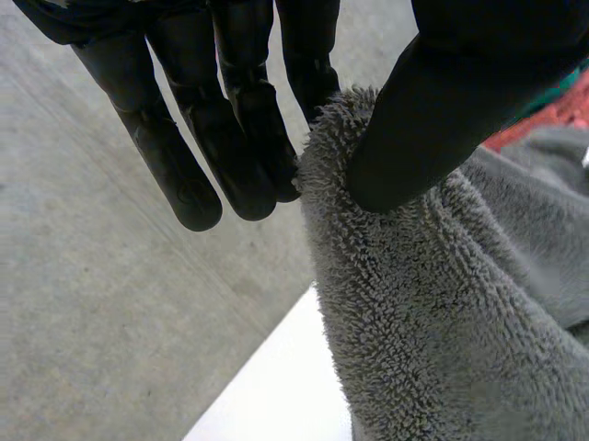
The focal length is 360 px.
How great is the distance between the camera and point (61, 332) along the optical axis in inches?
21.70

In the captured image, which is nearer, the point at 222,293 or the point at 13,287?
the point at 13,287

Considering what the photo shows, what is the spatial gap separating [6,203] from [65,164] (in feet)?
0.324

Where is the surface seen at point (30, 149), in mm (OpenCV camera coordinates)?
(-411, -116, 556)

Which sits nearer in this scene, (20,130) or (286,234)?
(20,130)

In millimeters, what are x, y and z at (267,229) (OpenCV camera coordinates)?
(-57, 11, 735)

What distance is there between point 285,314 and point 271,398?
0.698 feet

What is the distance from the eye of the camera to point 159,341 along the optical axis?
617mm

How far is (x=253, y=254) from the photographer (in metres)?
0.715

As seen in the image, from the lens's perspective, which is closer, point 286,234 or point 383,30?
point 286,234

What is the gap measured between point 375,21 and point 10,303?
0.997 m

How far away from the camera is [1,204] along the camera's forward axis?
53.2 cm

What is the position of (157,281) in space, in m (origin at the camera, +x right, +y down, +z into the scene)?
(-0.239, 0.101, 0.626)

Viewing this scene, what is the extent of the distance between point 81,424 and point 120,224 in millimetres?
316

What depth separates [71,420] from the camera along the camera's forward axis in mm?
546

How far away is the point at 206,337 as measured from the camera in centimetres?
65.6

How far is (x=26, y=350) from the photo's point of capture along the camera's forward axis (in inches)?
20.82

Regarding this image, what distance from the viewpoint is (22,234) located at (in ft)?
1.773

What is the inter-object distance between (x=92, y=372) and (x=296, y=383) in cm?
32.5

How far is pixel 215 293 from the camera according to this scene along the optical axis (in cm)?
67.2

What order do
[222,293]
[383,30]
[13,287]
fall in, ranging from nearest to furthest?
[13,287] → [222,293] → [383,30]

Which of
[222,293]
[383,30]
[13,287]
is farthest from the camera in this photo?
[383,30]

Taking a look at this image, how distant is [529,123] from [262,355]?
1.952 ft
